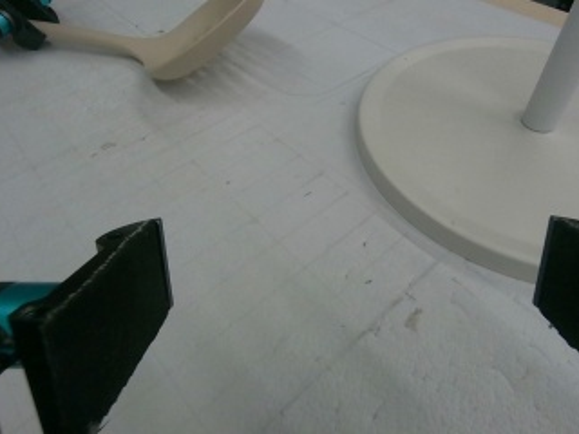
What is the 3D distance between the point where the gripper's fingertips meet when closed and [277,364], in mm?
63

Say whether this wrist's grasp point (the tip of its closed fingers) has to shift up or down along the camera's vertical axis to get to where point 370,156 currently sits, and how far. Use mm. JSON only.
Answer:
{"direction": "up", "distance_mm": 41}

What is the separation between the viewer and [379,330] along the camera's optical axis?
15.5 centimetres

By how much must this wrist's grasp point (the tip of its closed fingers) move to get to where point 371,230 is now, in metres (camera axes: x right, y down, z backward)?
(0.025, -0.002, -0.075)

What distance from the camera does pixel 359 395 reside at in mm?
139

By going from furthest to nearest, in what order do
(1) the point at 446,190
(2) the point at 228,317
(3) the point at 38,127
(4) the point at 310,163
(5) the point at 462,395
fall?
(3) the point at 38,127 → (4) the point at 310,163 → (1) the point at 446,190 → (2) the point at 228,317 → (5) the point at 462,395

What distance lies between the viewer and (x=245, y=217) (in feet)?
0.645

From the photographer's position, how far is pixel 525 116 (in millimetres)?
218

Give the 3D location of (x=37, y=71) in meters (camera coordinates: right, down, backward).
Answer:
(-0.188, -0.109, -0.301)

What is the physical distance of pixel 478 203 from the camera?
0.183 meters

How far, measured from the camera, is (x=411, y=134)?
21.4 cm

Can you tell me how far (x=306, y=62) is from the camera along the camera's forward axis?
29.0cm

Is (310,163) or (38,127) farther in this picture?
(38,127)

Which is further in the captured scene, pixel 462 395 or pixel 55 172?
pixel 55 172

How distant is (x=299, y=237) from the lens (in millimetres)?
187

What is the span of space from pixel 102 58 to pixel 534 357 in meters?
0.340

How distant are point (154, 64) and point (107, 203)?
125 millimetres

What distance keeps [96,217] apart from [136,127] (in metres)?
0.074

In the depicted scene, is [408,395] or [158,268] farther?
[408,395]

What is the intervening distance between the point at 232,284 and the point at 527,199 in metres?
0.146

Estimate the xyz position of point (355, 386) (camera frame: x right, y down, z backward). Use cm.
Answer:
(2.4, 6.2, -14.1)

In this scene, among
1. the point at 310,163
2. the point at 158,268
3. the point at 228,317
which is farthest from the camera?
the point at 310,163

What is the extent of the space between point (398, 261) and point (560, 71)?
0.430ft

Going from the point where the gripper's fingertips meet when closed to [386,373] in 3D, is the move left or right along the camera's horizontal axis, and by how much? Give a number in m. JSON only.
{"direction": "right", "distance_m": 0.022}

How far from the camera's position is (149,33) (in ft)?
1.095

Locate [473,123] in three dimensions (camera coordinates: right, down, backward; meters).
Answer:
(0.106, -0.054, -0.220)
